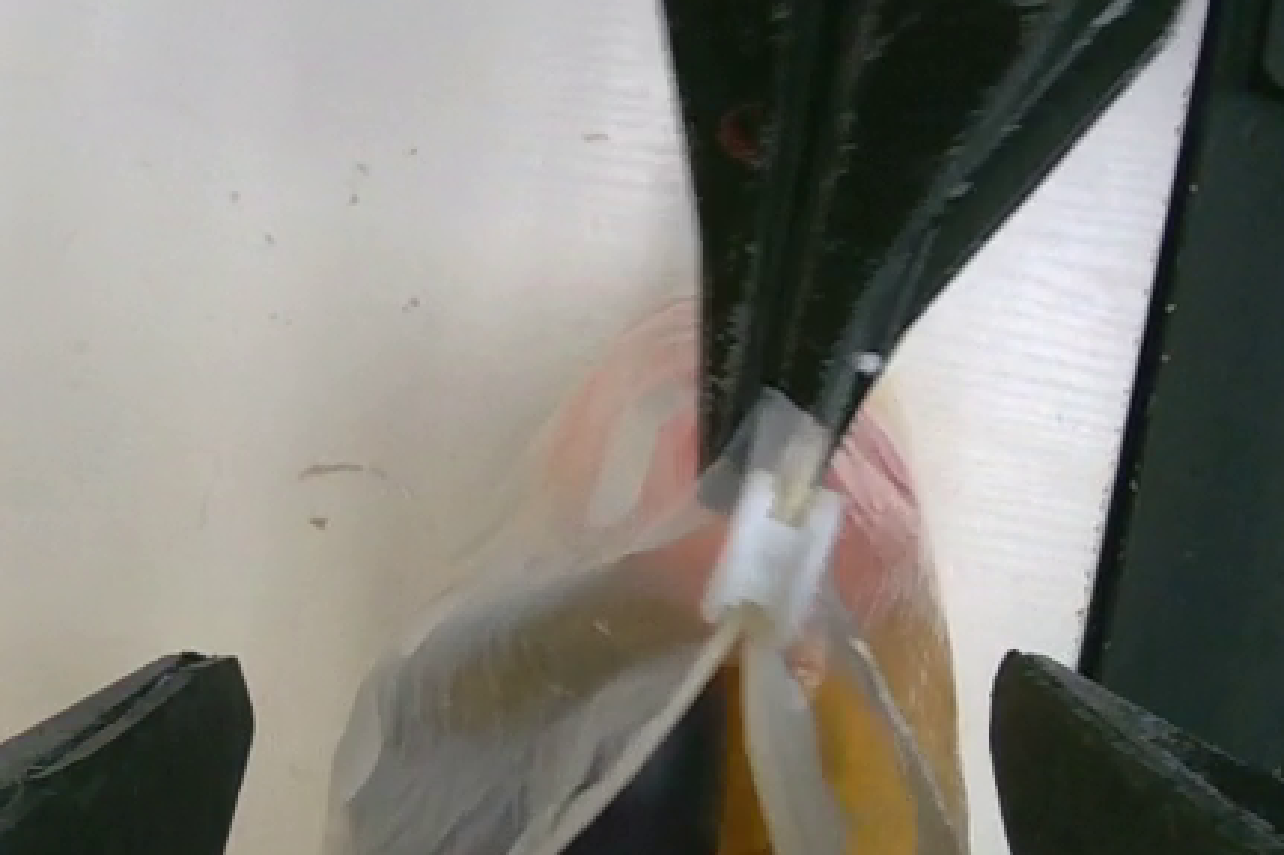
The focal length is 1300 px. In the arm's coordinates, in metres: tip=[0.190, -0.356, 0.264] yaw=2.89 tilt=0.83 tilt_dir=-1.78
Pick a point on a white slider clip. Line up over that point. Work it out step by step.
White slider clip: at (770, 573)
Going straight down, the gripper lands at: (612, 689)
Error right in the image ≈ 0.017 m
Error up in the image ≈ 0.015 m
Image right, in the arm's axes = (cos(yaw), sin(yaw)) = (cos(2.89), sin(2.89)) = (-0.969, 0.249)
Image up, in the arm's axes = (-sin(yaw), cos(yaw)) = (-0.249, -0.969)
Move = error right × image right + error up × image up = 0.017 × (-0.969, 0.249) + 0.015 × (-0.249, -0.969) = (-0.020, -0.010) m
New position = tip + move = (0.190, -0.356) + (-0.020, -0.010) = (0.170, -0.366) m
Distance to move = √((-0.020)² + (-0.010)²) = 0.022 m
Lined up before the move (within 0.02 m)? 0.022 ≥ 0.02, so no
